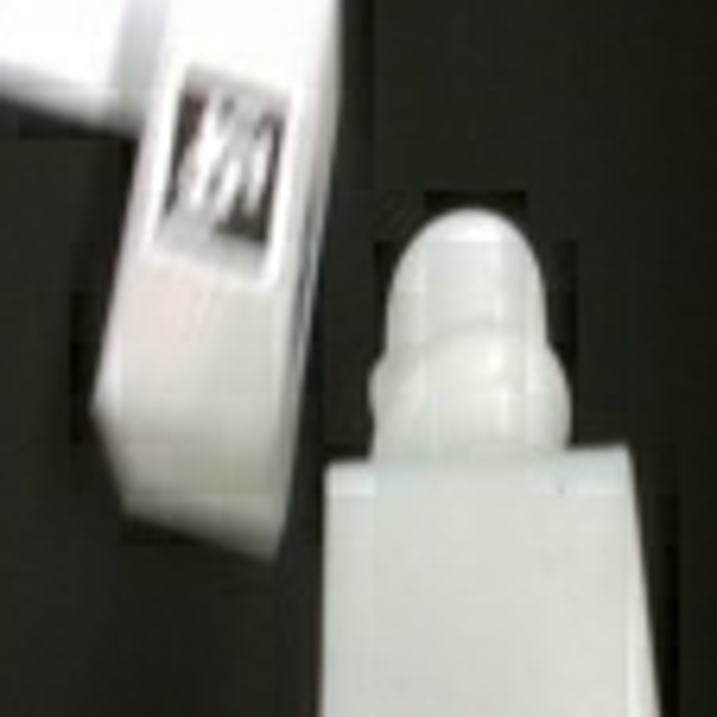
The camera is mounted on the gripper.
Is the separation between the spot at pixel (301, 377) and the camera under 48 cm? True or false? True.
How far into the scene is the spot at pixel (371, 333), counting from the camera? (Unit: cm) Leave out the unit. 21.3
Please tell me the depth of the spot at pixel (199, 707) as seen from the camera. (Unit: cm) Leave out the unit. 19.5
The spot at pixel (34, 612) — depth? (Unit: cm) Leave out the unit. 19.7
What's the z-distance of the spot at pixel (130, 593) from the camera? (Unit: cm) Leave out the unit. 19.9
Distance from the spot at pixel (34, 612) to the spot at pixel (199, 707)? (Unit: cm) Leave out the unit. 3.3
